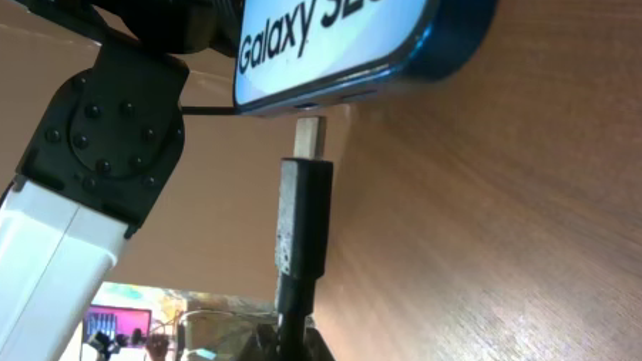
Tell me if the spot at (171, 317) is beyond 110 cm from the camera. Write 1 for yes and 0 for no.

1

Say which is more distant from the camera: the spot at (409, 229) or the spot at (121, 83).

spot at (409, 229)

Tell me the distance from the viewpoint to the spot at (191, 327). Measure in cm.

209.7

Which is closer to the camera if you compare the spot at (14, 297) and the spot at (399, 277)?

spot at (14, 297)

